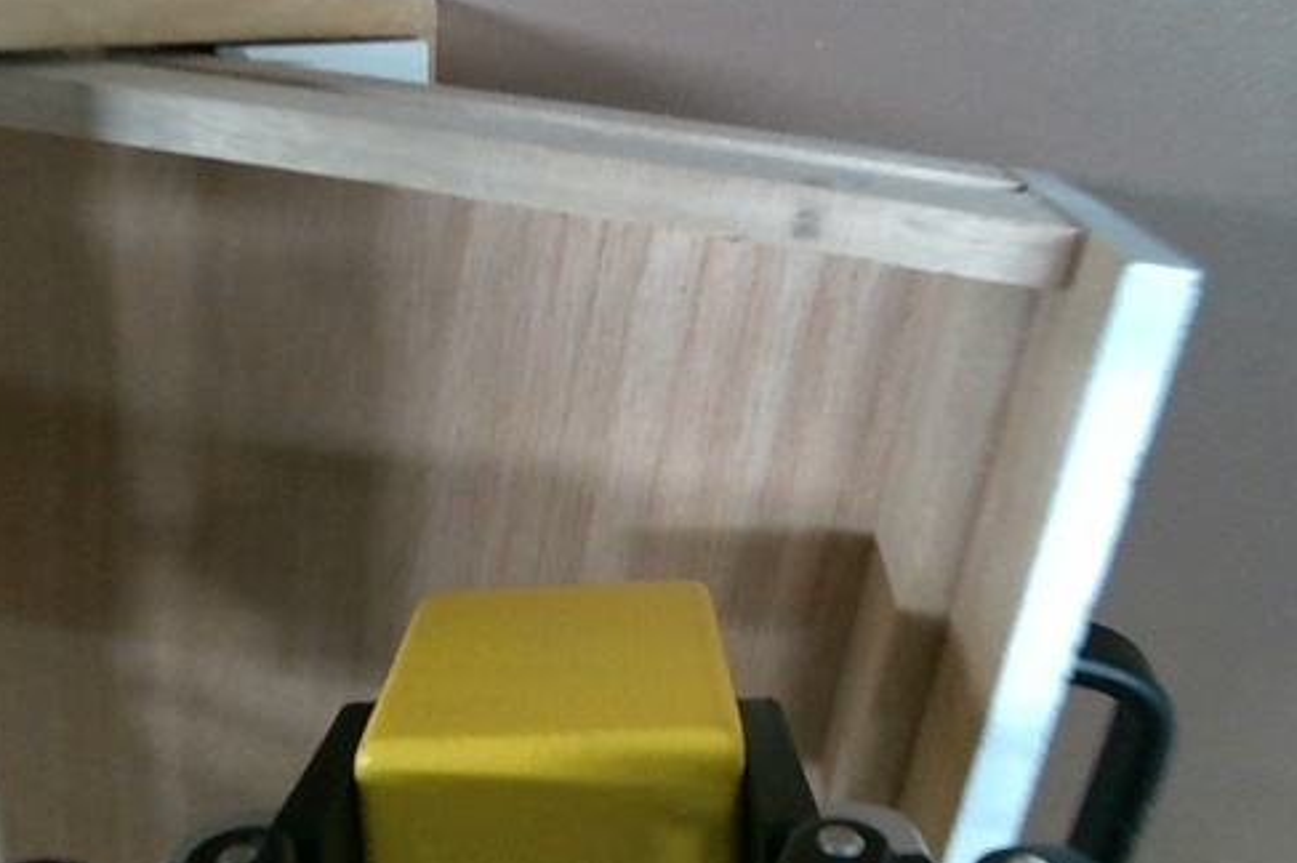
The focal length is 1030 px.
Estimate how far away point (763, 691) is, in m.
0.21
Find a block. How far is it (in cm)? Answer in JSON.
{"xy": [549, 757], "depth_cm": 13.0}
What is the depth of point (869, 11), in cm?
29.2
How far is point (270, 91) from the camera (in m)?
0.15
